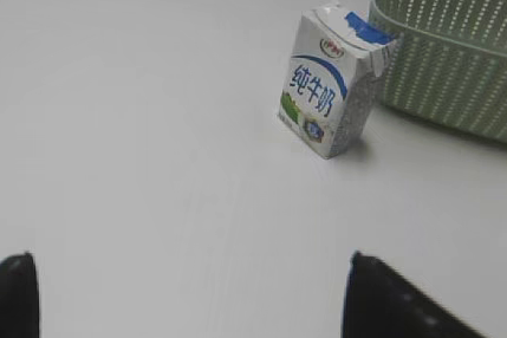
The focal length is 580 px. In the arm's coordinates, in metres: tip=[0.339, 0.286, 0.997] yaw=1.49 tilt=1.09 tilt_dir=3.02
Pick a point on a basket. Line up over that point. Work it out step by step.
Basket: pixel (473, 70)
Going straight down, the gripper lands: below the image
Offset right in the image: about 0.234 m
Offset up in the image: about 0.289 m
Image right, in the arm's axes = (cos(yaw), sin(yaw)) = (cos(1.49), sin(1.49)) = (0.081, 0.997)
Image up, in the arm's axes = (-sin(yaw), cos(yaw)) = (-0.997, 0.081)
Move = offset right * image right + offset up * image up = 0.234 * (0.081, 0.997) + 0.289 * (-0.997, 0.081) = (-0.269, 0.257) m
Goal = tip + move = (0.339, 0.286) + (-0.269, 0.257) = (0.070, 0.543) m
Length of the move = sqrt((-0.269)^2 + 0.257^2) = 0.372 m
Lined up before the move (within 0.02 m)? 0.372 >= 0.02, so no
